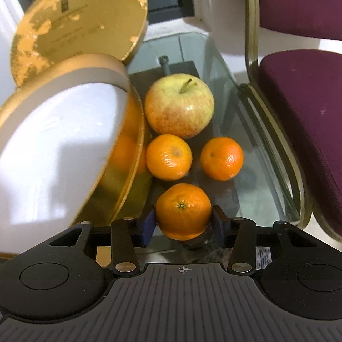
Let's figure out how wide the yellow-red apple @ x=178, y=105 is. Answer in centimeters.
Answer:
7.7 centimeters
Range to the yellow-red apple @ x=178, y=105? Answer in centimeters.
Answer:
19.0 centimeters
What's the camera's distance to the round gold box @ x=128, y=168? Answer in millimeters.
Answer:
165 millimeters
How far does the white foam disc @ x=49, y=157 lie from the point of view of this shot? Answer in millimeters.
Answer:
244 millimeters
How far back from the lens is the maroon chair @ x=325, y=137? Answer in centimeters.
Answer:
21.8 centimeters
